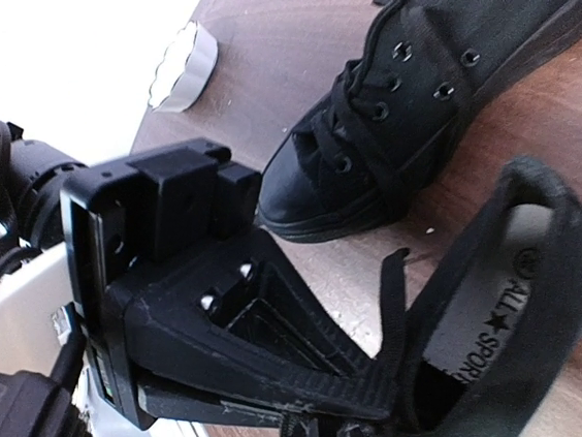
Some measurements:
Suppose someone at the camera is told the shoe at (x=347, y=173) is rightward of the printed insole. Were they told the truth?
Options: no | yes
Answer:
no
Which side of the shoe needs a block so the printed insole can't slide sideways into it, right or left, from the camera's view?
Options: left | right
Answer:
right
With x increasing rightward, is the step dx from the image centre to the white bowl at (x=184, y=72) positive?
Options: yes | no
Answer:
no
